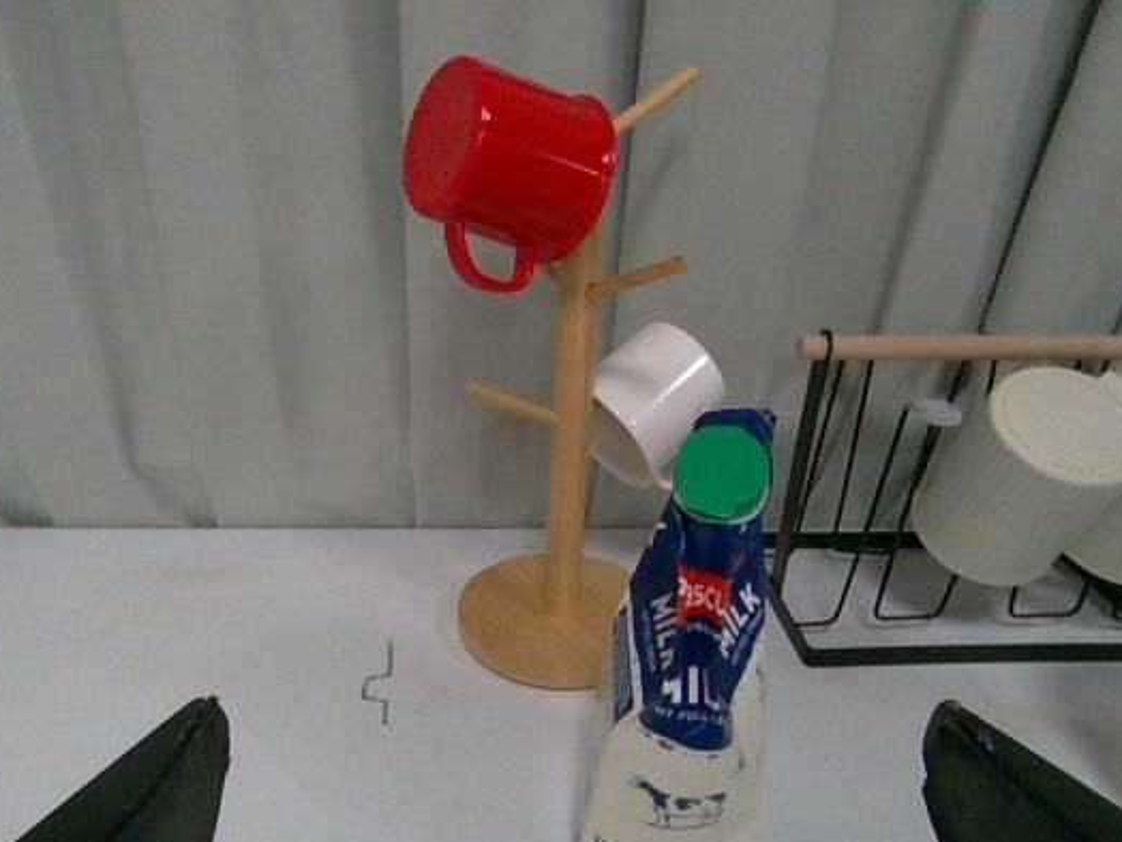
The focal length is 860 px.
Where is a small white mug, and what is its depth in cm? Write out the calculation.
Position in the image: (1054, 448)
Edge pixels: (977, 414), (1089, 526)
Apparent span = √((1089 - 977)² + (526 - 414)²) = 158 px
True span ≈ 7.8 cm
Distance = focal length × true span / apparent span = 860 × 7.8 / 158 = 42.5 cm
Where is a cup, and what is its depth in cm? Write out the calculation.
Position in the image: (660, 380)
Edge pixels: (608, 469), (688, 337)
Apparent span = √((688 - 608)² + (469 - 337)²) = 154 px
True span ≈ 8.5 cm
Distance = focal length × true span / apparent span = 860 × 8.5 / 154 = 47.5 cm
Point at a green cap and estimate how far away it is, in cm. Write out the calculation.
Position in the image: (722, 476)
Edge pixels: (675, 473), (769, 473)
Apparent span = 769 - 675 = 94 px
True span ≈ 3.0 cm
Distance = focal length × true span / apparent span = 860 × 3.0 / 94 = 27.4 cm
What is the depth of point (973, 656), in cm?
50.1
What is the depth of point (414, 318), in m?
0.503
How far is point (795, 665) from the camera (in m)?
0.499
